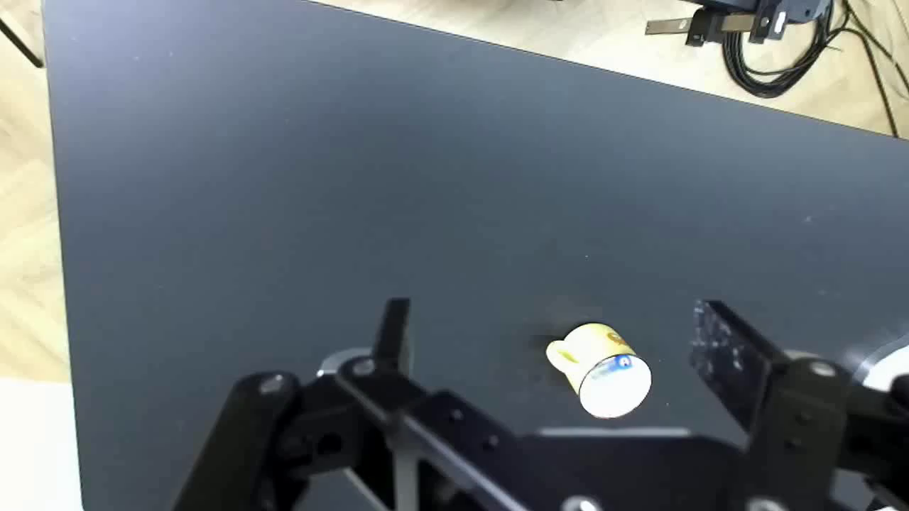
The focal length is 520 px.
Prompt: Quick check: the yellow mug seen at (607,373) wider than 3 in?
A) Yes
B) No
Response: A

